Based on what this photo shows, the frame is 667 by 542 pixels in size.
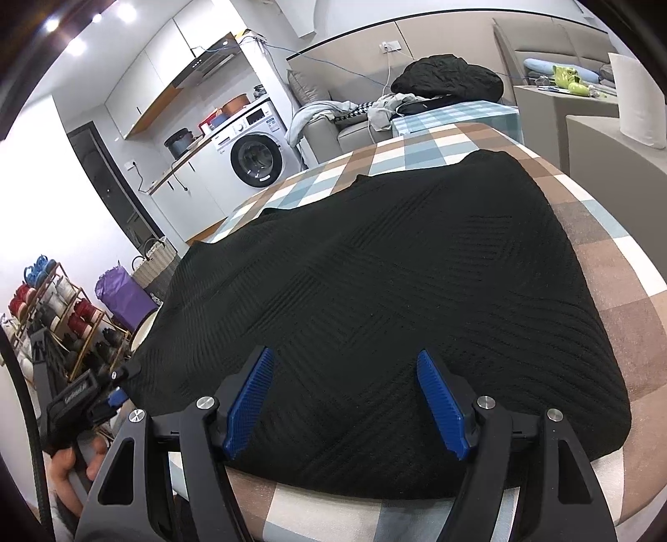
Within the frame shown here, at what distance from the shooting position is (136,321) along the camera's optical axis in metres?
1.160

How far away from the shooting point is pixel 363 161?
1.660ft

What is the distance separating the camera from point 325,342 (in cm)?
17.1

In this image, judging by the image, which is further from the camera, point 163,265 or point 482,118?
point 163,265

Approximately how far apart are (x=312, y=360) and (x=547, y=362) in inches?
5.65

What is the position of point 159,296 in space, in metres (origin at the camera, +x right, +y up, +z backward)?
(-1.211, -0.055, -1.375)

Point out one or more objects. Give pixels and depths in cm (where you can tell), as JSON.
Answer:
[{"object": "black knit sweater", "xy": [375, 300], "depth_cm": 18.1}, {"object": "checked tablecloth", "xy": [617, 267]}, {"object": "white washing machine", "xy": [254, 154], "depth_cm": 183.1}, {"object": "crumpled black garment", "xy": [446, 77]}, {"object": "grey sofa", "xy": [334, 121], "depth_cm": 151.4}]

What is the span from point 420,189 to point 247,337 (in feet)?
0.752

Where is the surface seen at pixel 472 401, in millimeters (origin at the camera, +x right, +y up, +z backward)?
(44, -38, -71)

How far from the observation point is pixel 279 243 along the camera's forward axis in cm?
29.8

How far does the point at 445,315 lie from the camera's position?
14.8 cm

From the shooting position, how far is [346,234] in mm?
250

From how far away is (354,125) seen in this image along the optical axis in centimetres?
153.8

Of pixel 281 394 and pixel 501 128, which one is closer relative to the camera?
pixel 281 394

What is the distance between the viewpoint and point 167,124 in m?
1.934

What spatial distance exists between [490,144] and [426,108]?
119.8cm

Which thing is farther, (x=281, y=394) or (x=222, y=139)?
(x=222, y=139)

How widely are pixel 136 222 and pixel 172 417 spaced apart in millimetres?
3218
